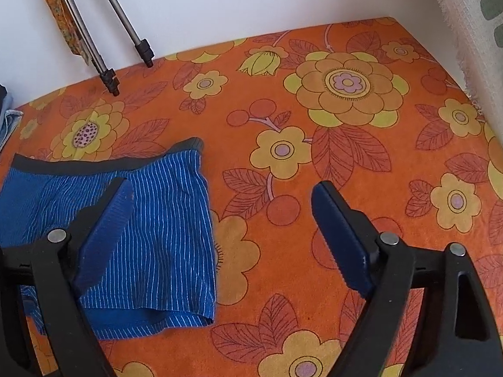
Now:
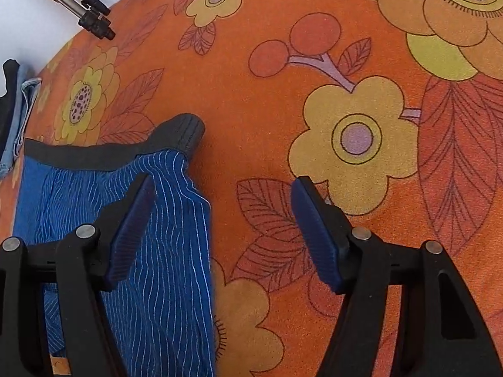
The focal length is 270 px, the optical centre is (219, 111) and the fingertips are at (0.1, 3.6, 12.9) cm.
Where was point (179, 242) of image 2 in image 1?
[190, 202]
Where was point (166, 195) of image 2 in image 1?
[181, 177]
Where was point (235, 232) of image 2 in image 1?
[223, 193]
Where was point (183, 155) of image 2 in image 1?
[199, 153]
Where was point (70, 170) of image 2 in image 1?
[82, 175]
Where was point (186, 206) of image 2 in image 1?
[194, 183]
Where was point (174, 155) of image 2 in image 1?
[194, 152]
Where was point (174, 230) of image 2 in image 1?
[187, 195]
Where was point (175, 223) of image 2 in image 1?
[188, 191]
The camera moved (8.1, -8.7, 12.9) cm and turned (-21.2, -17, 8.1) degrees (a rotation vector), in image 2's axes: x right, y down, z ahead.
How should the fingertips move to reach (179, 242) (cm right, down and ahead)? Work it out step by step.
Same point in image 1: (190, 202)
Lens distortion: large, but it has little effect on this depth
With the camera's turn undone = (190, 202) rotated by (21.2, 17, -8.1) degrees = (277, 96)
Disparity in y = 96 - 242 = -146 px
Pixels from centre = 96 - 111 = -15 px
Depth = (focal length · move down - pixels from centre · move ahead) / disparity = (270 · (-8.7) - (-15) · 12.9) / (-146) = (-2349 - (-193.5)) / (-146) = -2155.5 / (-146) = 14.8 cm
Right of the camera ≈ -2.4 cm
Down from the camera ≈ 8.0 cm
Offset = (right, down, depth) - fingertips = (-2.4, 8.0, 14.8) - (0.1, 3.6, 12.9) = (-2.5, 4.4, 1.9) cm
Between the fingers? no
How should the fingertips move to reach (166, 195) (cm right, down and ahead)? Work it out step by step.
Same point in image 1: (181, 177)
Lens distortion: small
With the camera's turn undone = (181, 177) rotated by (21.2, 17, -8.1) degrees = (265, 74)
Disparity in y = 74 - 195 = -121 px
Pixels from centre = 74 - 111 = -37 px
Depth = (focal length · move down - pixels from centre · move ahead) / disparity = (270 · (-8.7) - (-37) · 12.9) / (-121) = (-2349 - (-477.3)) / (-121) = -1871.7 / (-121) = 15.5 cm
Right of the camera ≈ -3.2 cm
Down from the camera ≈ 5.1 cm
Offset = (right, down, depth) - fingertips = (-3.2, 5.1, 15.5) - (0.1, 3.6, 12.9) = (-3.3, 1.5, 2.6) cm
Between the fingers? no
